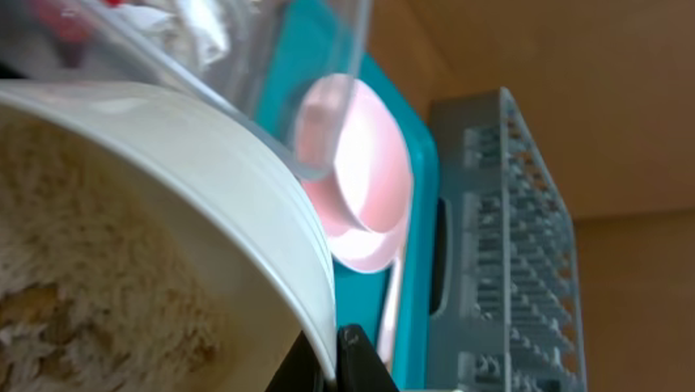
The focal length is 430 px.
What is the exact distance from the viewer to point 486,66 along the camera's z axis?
703 mm

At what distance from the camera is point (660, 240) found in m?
1.027

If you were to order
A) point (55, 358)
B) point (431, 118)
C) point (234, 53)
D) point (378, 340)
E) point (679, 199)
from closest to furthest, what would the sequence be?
point (55, 358) → point (234, 53) → point (378, 340) → point (431, 118) → point (679, 199)

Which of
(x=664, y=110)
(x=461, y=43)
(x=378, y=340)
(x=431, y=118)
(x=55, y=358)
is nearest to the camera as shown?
(x=55, y=358)

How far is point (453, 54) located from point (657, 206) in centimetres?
68.9

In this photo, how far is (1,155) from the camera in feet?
0.337

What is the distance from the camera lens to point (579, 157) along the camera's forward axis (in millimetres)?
892

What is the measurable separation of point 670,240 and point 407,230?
34.07 inches

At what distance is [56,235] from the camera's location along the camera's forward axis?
0.380 feet

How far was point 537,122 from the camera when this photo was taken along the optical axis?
81.3 centimetres

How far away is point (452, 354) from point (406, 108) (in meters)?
0.284

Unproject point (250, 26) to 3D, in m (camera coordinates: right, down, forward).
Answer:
(-0.075, -0.131, 0.326)

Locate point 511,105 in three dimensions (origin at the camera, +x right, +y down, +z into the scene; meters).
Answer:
(0.233, -0.129, 0.612)

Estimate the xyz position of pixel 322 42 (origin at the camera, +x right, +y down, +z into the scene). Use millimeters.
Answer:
(-24, -147, 407)

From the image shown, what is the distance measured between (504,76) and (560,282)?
1.450 feet

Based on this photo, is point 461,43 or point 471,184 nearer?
point 471,184

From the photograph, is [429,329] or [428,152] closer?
[429,329]

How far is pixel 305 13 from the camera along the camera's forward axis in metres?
0.383

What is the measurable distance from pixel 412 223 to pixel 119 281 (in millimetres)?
420

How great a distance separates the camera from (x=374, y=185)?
1.390ft

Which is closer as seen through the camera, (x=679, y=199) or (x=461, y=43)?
(x=461, y=43)

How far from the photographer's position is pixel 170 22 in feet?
0.693

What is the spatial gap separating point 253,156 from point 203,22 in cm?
18.1
